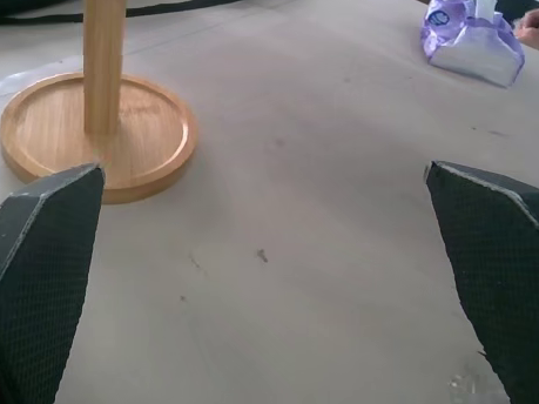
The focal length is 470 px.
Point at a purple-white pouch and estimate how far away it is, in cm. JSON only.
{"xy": [471, 44], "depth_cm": 47.8}
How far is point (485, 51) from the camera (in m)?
0.48
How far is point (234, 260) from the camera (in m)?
0.24
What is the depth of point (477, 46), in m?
0.48
